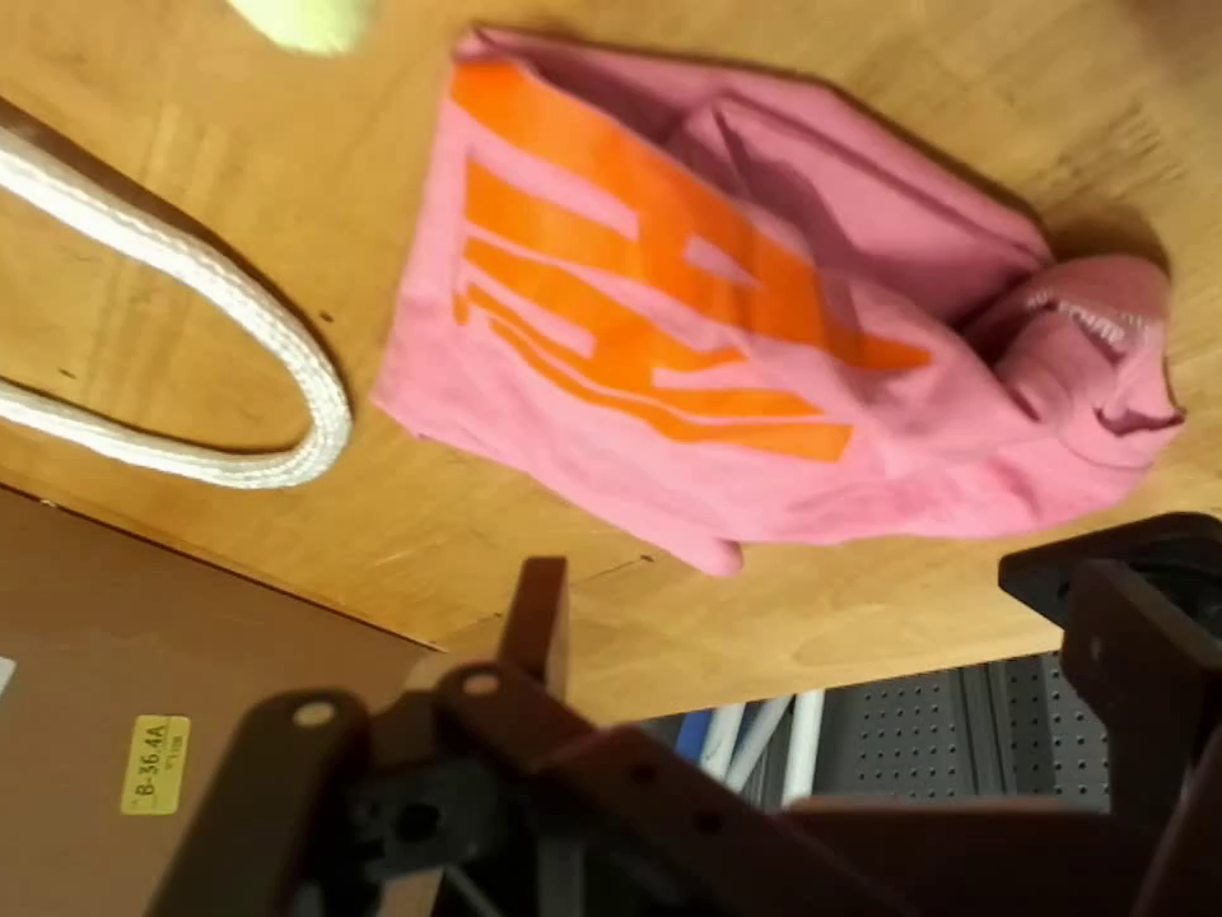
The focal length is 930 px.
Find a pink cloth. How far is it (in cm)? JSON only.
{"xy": [988, 437], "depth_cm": 20.2}
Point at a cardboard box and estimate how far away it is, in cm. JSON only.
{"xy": [139, 634], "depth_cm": 49.8}
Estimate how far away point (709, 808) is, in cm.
8.6
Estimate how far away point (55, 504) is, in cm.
49.8
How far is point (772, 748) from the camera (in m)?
1.21
